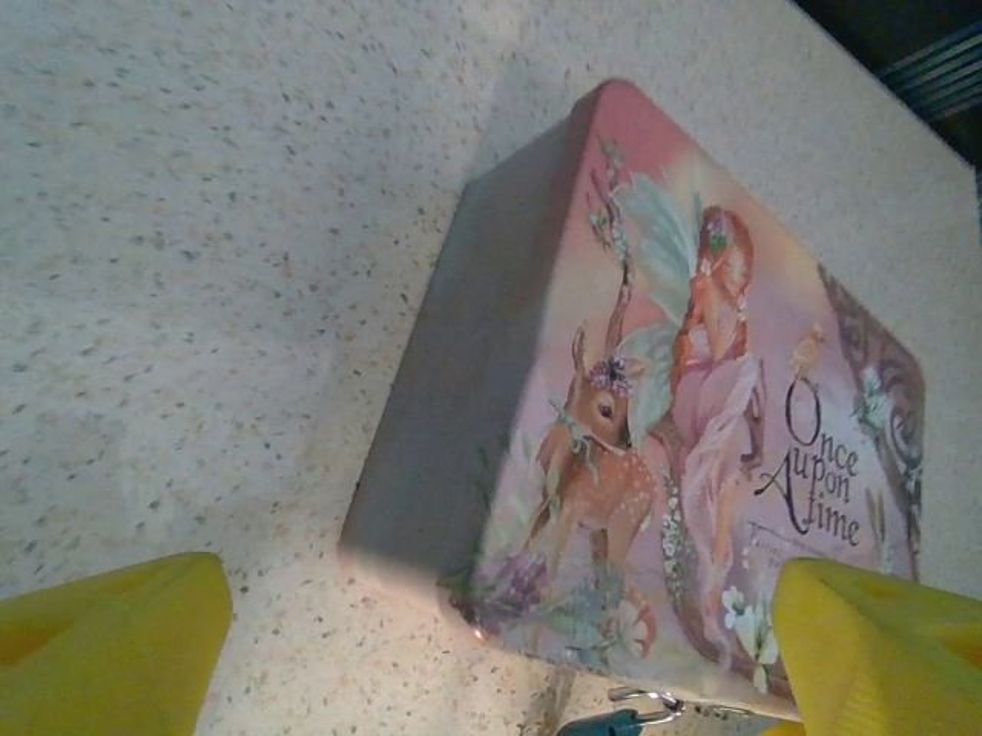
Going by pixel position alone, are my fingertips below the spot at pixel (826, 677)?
No.
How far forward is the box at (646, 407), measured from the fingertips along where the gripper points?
Close to 88 mm.
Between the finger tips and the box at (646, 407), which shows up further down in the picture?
In the picture, the finger tips appear further down.
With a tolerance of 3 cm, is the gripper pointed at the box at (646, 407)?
no
